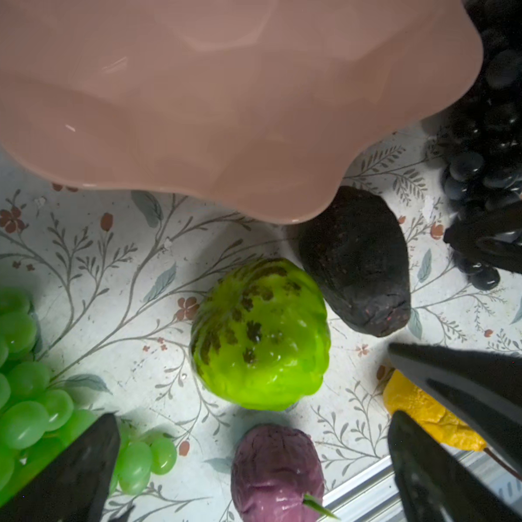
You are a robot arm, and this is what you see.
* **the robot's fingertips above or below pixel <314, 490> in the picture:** above
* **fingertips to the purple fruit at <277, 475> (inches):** right by 0.6, then down by 3.5, then forward by 1.3
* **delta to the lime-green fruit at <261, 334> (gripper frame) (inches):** right by 0.2, then up by 0.2, then forward by 1.4
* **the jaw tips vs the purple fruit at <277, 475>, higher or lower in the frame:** higher
